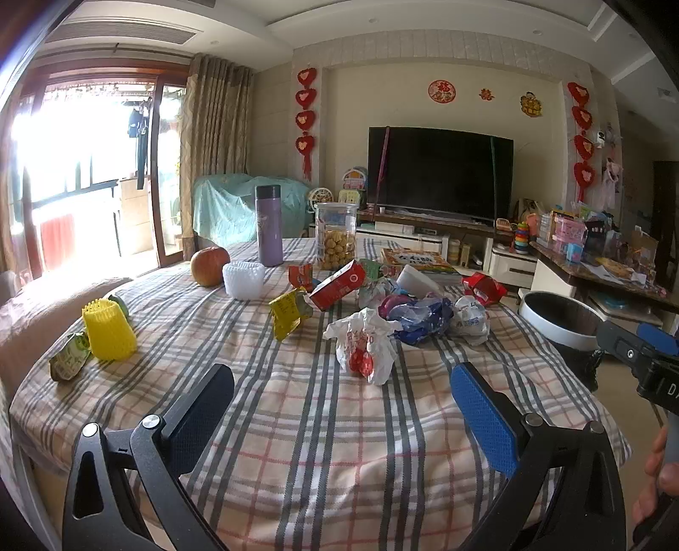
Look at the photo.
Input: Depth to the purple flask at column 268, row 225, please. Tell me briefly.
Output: Maybe 58.0 cm.
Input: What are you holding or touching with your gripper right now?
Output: Nothing, the jaws are empty.
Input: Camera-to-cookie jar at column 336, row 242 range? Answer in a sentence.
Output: I'd estimate 58.0 cm.
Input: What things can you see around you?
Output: I can see a checked cloth with crumpled wrappers, small cartons, a purple bottle, a clear jar and a reddish fruit on it, plus a bin, a TV, curtains and red heart decorations.
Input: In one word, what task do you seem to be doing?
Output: Tidying
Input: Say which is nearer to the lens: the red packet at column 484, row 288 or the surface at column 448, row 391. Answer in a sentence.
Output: That would be the surface at column 448, row 391.
